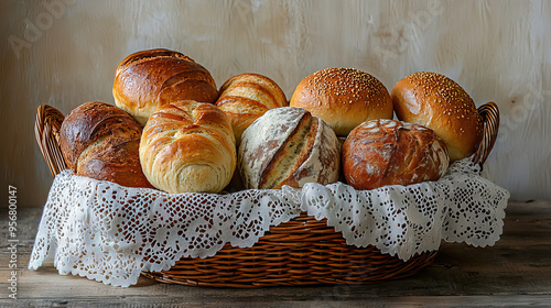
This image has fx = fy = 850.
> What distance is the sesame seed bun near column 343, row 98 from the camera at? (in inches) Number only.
36.9
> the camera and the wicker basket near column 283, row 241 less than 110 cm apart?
yes
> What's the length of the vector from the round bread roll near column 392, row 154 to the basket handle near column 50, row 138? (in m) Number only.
0.365
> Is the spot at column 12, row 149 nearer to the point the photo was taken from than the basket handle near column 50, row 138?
no
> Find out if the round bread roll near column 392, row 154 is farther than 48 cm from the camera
yes
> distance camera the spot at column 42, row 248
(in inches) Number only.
34.5
